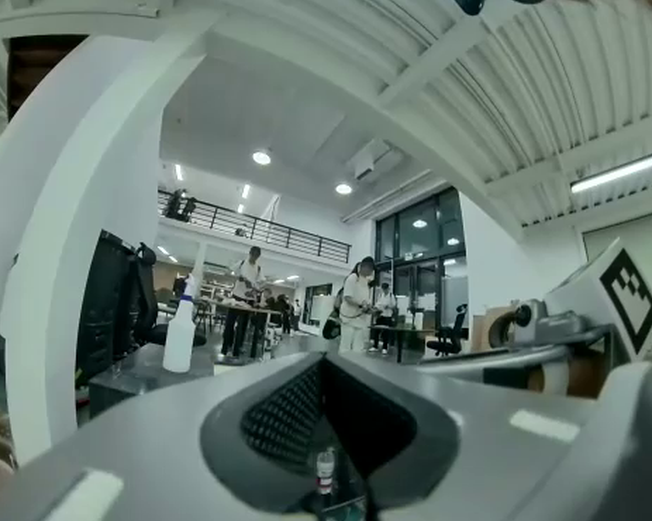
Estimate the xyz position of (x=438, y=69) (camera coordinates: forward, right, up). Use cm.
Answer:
(102.5, 76.3, 128.1)

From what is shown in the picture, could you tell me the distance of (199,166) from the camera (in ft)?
20.043

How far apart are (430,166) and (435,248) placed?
381.3 centimetres

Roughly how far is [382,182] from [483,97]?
5.303m

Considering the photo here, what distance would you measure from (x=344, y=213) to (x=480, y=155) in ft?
20.620

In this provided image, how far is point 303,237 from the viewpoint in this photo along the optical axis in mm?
6875

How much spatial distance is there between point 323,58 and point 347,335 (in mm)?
2565

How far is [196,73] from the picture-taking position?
130.32 inches

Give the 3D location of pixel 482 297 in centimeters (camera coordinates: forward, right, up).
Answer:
(361.5, 306.9, -75.7)

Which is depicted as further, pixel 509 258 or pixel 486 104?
pixel 509 258

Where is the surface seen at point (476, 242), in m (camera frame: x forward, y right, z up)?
(3.900, 3.155, 0.349)

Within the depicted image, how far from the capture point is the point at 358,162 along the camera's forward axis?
548.7cm

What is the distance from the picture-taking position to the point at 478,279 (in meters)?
3.756

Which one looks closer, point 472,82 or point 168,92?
point 168,92

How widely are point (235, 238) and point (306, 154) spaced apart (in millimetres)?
3121

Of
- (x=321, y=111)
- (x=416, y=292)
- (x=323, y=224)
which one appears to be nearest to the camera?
(x=321, y=111)

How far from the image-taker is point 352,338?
230.8cm

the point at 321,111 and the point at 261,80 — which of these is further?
the point at 321,111

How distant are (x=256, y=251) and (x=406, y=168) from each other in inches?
191.49

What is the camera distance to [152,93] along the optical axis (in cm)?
63.9

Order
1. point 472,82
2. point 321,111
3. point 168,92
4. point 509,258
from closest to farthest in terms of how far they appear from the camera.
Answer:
point 168,92 < point 472,82 < point 509,258 < point 321,111

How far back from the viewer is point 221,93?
3873 mm

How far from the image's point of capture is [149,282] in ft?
4.781
